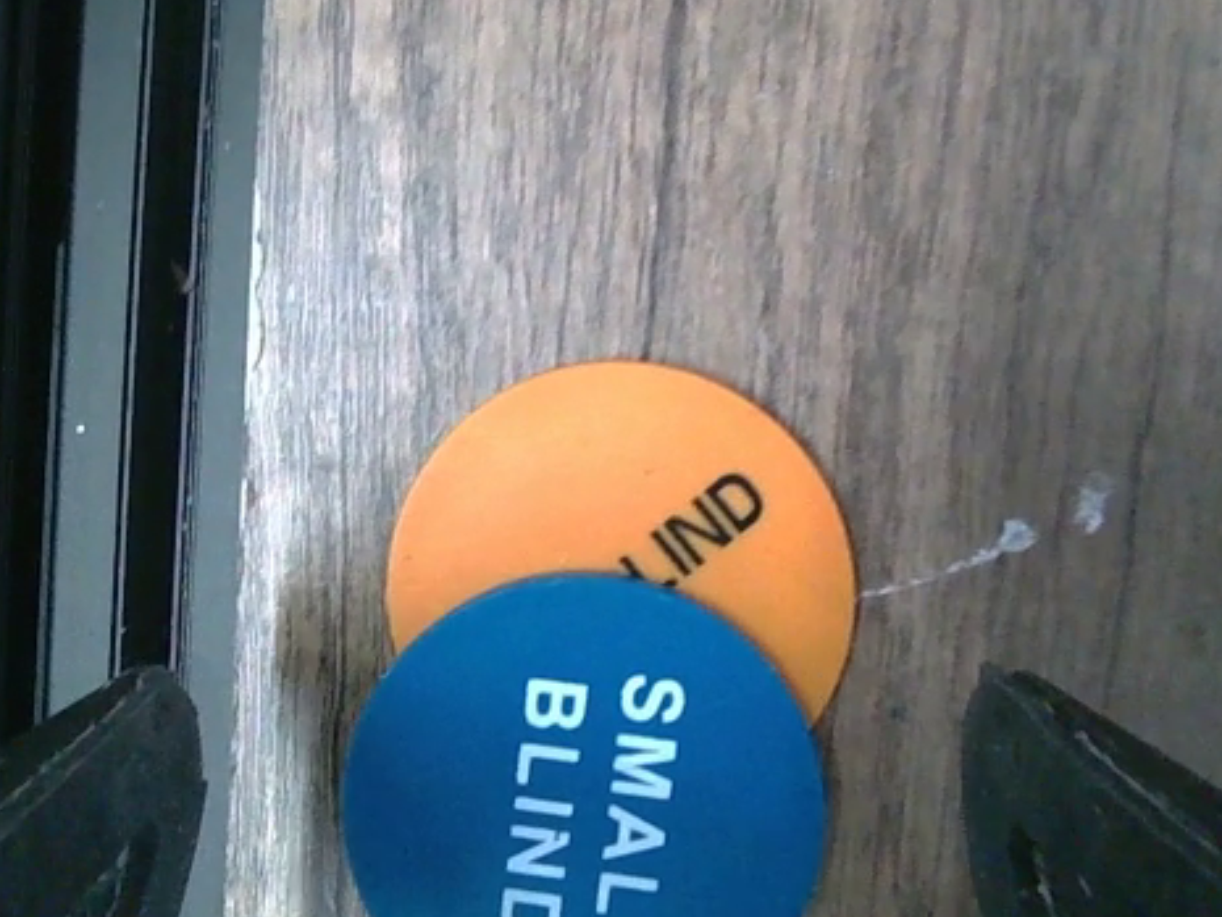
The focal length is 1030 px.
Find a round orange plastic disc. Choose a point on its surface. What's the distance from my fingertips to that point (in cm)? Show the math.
Where the fingertips would meet: at (582, 732), depth ≈ 9.5 cm
Round orange plastic disc: at (611, 495), depth ≈ 10.7 cm
Ahead = object depth - fingertip depth = 10.7 - 9.5 = 1.2 cm
Right of the fingertips ≈ 0.3 cm
Down from the fingertips ≈ -2.1 cm
Total distance = sqrt(ahead^2 + right^2 + down^2) = sqrt(1.2^2 + 0.3^2 + (-2.1)^2) = 2.4 cm
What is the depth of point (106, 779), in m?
0.08
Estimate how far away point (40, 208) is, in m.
0.12
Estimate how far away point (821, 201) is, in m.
0.11
